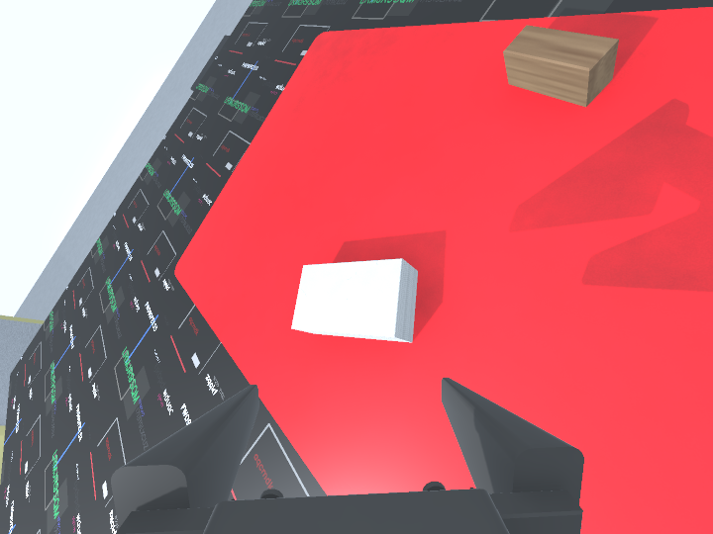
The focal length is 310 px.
Query: Tell me how far into the scene the surface at [89, 388] sits, measured from the camera. Measure in centimetres.
Result: 44.1cm
Query: How far apart, point to point, are the surface at [272, 144] and the block @ [357, 300] (centimetres)?
Result: 26.9cm
Query: the depth at the surface at [272, 144] (centimetres)?
Result: 38.5cm
Query: How far is the surface at [166, 260] from where the picture was taken (centimetres)?
Result: 43.8cm
Query: Please tell me the depth of the block @ [357, 300] as seen from the camera. Measure in centimetres.
Result: 21.0cm
Query: From this vantage point, how far off is the surface at [550, 79] (centimetres)?
Result: 20.0cm
